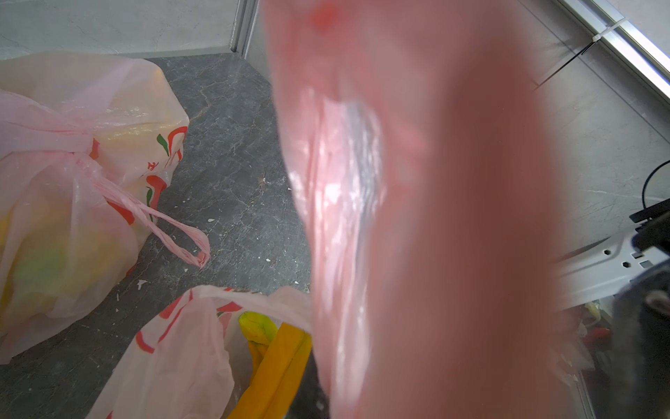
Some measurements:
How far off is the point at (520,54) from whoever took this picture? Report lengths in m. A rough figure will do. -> Its depth is about 0.44 m.
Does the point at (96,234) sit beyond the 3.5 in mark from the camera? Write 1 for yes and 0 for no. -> 1
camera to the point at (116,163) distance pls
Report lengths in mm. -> Around 223 mm.
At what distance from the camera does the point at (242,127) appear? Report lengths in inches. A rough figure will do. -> 20 in, roughly.
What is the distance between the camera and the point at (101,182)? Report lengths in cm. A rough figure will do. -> It's roughly 20 cm from the lens.
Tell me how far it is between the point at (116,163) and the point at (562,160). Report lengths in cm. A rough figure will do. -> It comes to 75 cm.
